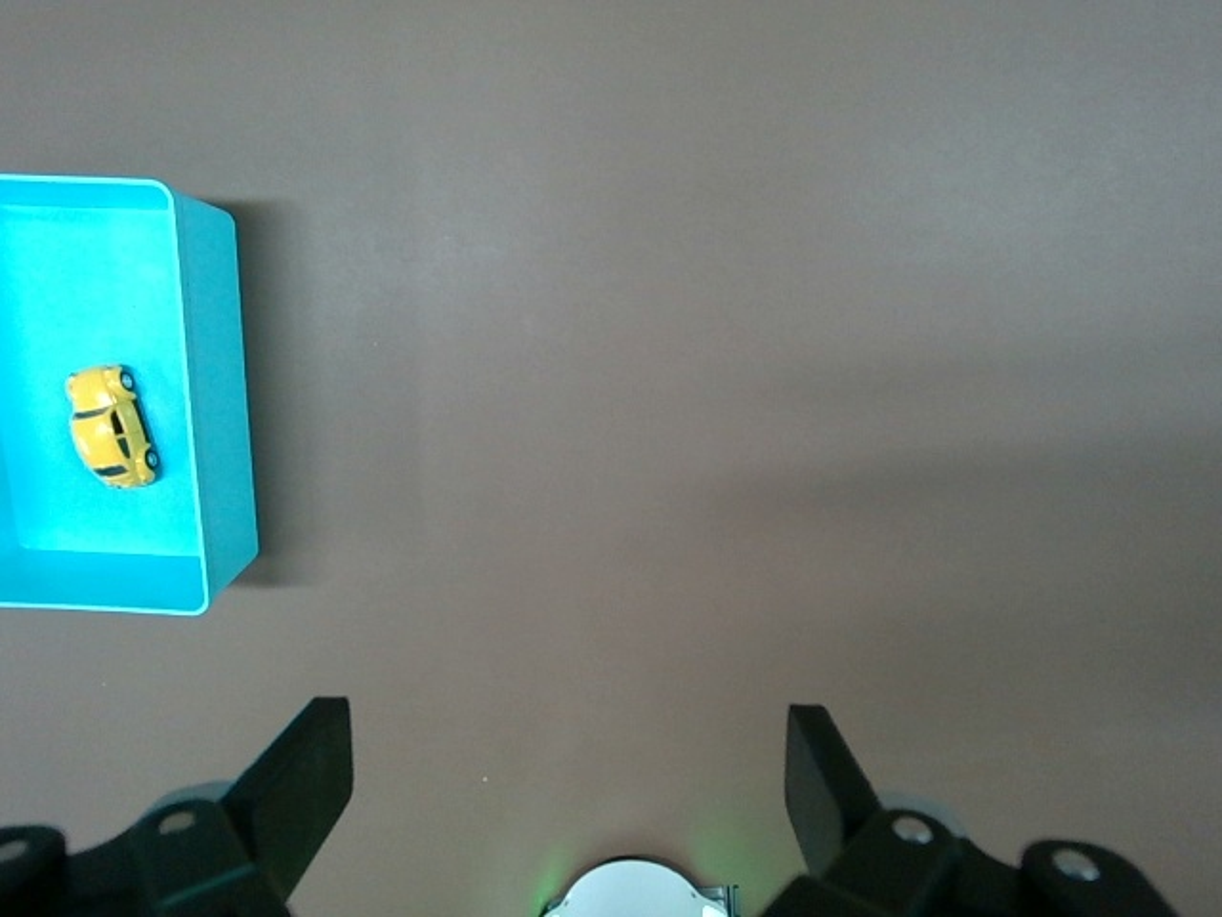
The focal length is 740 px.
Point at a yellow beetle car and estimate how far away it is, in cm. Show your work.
Pixel: (117, 449)
Endpoints: (90, 369), (129, 487)
Size in pixels = √((129 - 90)² + (487 - 369)²) = 124 px
Actual size ≈ 10.2 cm
Depth = focal length × actual size / size in pixels = 740 × 10.2 / 124 = 60.9 cm
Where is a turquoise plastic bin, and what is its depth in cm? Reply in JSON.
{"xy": [117, 266], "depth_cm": 61.1}
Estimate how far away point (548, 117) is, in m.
0.579
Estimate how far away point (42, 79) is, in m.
0.580
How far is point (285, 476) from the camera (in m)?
0.649
